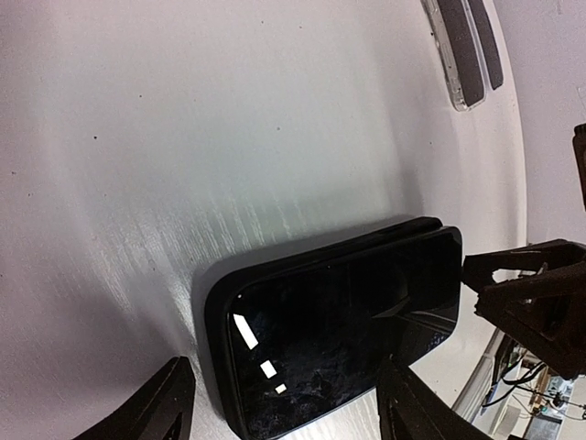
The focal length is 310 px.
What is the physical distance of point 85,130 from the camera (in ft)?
0.240

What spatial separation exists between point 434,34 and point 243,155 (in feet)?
0.630

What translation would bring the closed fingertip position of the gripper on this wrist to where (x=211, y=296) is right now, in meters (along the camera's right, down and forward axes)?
(-0.023, -0.027, 0.002)

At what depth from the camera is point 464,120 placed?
0.223 meters

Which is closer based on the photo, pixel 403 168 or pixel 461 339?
pixel 403 168

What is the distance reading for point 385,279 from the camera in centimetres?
13.3

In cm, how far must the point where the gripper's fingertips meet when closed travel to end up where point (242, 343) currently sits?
1.8

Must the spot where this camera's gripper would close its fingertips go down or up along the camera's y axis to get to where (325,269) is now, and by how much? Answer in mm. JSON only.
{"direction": "up", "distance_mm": 33}

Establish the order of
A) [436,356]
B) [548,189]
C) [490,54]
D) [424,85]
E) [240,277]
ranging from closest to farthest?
[240,277], [424,85], [436,356], [490,54], [548,189]

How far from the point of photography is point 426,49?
18.1cm

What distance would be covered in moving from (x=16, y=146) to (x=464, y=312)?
12.97 inches

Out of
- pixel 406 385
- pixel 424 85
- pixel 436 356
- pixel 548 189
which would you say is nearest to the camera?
pixel 406 385

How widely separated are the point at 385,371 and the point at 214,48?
0.395 feet

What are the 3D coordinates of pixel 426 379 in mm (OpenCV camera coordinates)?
(118, 137, 218)

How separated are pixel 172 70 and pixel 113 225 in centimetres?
5.1

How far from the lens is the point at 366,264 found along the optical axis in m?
0.125

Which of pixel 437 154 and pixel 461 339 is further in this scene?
pixel 461 339

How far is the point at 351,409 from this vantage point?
15.6cm

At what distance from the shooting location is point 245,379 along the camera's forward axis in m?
0.096

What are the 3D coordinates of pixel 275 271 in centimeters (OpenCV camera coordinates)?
(-0.3, 1.9, 10.2)

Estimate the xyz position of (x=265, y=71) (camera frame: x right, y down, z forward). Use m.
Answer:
(-0.007, -0.053, 0.107)

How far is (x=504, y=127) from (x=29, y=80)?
436mm

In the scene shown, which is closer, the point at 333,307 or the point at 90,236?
the point at 90,236

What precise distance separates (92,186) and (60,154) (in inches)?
0.52

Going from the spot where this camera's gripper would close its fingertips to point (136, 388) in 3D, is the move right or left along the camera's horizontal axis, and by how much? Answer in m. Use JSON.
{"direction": "left", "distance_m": 0.049}

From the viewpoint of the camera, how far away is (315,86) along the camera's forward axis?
12.2cm

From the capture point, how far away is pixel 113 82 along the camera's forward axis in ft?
0.251
